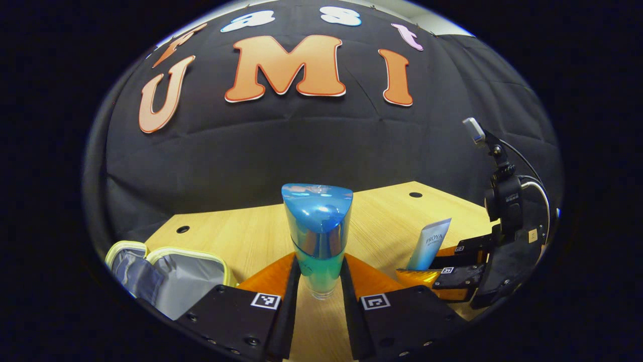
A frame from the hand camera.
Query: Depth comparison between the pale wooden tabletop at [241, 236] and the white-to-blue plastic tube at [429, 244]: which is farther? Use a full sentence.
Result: In this photo, of the pale wooden tabletop at [241, 236] and the white-to-blue plastic tube at [429, 244], the more distant one is the pale wooden tabletop.
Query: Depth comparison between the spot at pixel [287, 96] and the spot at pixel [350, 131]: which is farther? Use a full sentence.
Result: In this photo, of the spot at pixel [287, 96] and the spot at pixel [350, 131], the more distant one is the spot at pixel [350, 131].
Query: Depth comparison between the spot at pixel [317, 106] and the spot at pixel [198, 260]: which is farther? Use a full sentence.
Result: In this photo, of the spot at pixel [317, 106] and the spot at pixel [198, 260], the more distant one is the spot at pixel [317, 106].
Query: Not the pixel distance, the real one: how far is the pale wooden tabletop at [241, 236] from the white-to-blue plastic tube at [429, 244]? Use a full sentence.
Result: The pale wooden tabletop at [241, 236] and the white-to-blue plastic tube at [429, 244] are 0.423 meters apart.
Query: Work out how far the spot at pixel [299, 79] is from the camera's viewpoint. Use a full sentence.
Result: The spot at pixel [299, 79] lies at roughly 0.402 meters from the camera.
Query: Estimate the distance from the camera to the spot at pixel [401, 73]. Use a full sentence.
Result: As far as I can tell, the spot at pixel [401, 73] is 0.459 meters from the camera.
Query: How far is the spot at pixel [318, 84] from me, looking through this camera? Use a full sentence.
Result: The camera depth at the spot at pixel [318, 84] is 0.423 meters.
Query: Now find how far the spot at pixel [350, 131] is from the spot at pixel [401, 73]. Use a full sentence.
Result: Between the spot at pixel [401, 73] and the spot at pixel [350, 131], the distance is 0.401 meters.
